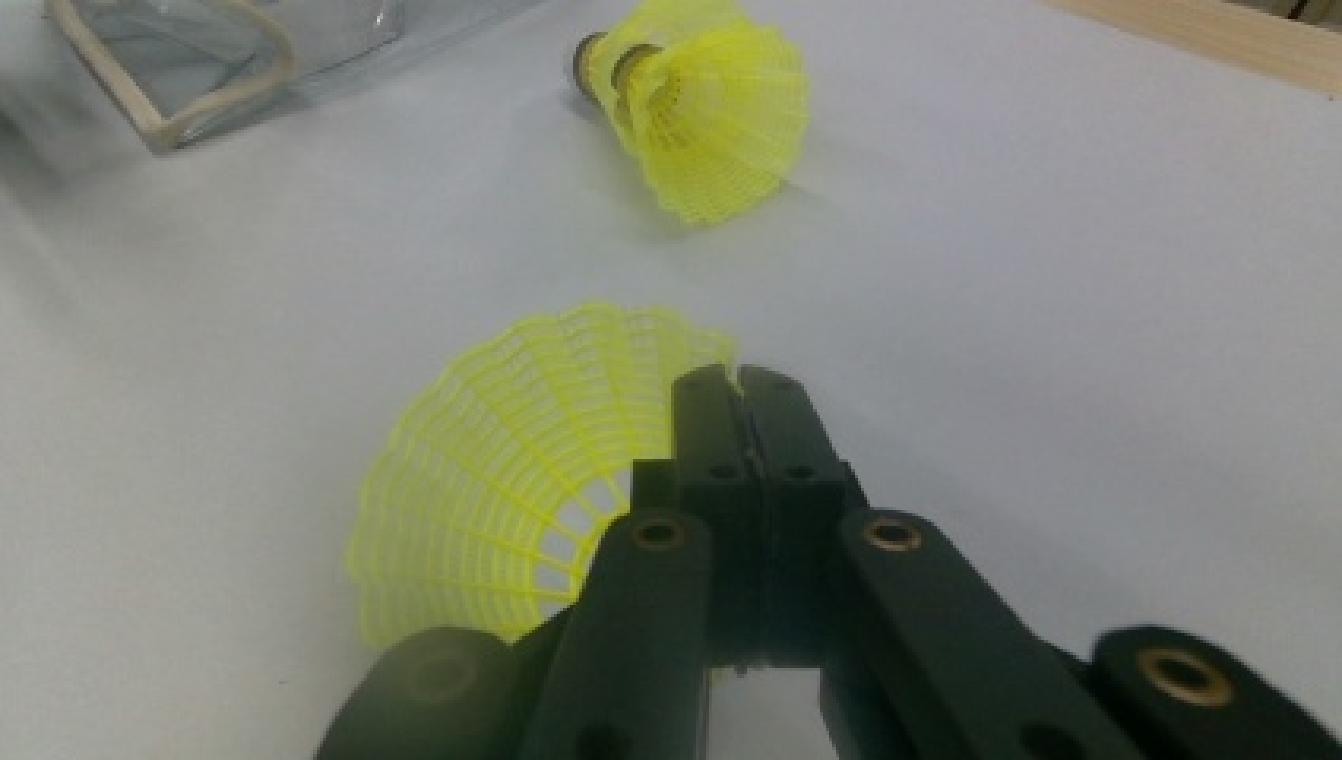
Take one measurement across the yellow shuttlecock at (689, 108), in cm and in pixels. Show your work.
Physical span: about 6.3 cm
Endpoints: (628, 151), (787, 41)
Apparent span = sqrt((787 - 628)^2 + (151 - 41)^2) = 193 px
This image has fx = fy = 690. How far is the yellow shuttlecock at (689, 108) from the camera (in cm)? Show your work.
Depth = focal length * physical span / apparent span = 690 * 6.3 / 193 = 22.5 cm
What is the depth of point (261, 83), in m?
0.299
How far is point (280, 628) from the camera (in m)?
0.166
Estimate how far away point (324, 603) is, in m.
0.169
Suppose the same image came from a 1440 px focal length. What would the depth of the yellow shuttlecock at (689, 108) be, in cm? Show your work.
Depth = focal length * physical span / apparent span = 1440 * 6.3 / 193 = 47.0 cm
